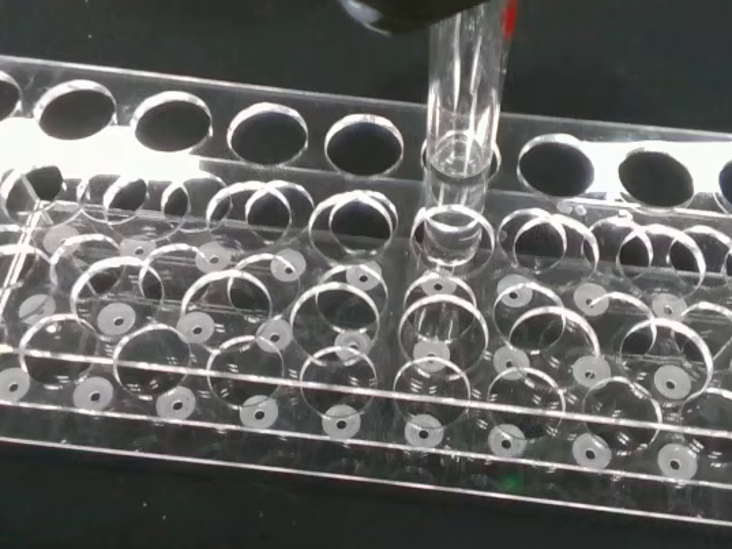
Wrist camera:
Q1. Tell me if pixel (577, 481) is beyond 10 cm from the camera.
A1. yes

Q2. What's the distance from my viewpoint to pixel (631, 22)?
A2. 32.0 cm

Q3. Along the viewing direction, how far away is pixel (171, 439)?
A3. 23.7 cm

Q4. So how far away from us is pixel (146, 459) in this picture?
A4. 23.5 cm

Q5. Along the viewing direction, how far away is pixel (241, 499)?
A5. 23.0 cm

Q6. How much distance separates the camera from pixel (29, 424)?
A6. 23.9 cm

